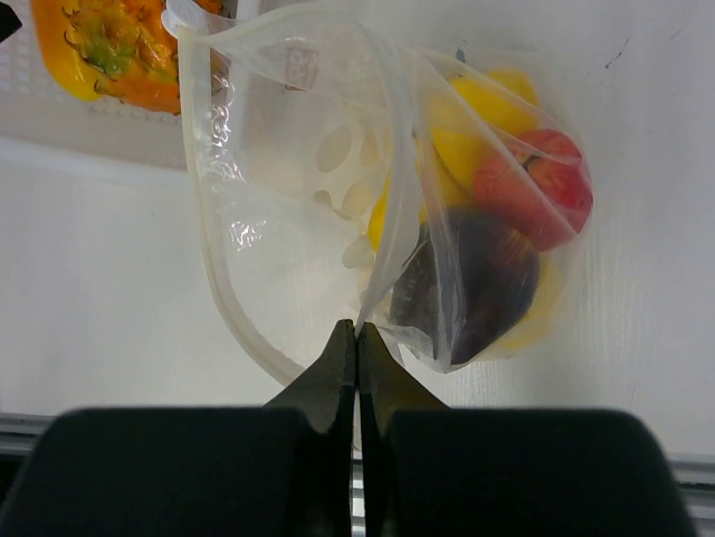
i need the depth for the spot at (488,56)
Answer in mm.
about 327 mm

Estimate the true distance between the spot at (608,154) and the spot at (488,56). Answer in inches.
about 4.5 in

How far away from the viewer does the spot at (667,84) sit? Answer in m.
about 0.303 m

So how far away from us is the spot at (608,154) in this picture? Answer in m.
about 0.319 m

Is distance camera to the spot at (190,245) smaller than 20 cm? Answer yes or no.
no

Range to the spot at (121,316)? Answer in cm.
about 44.3 cm

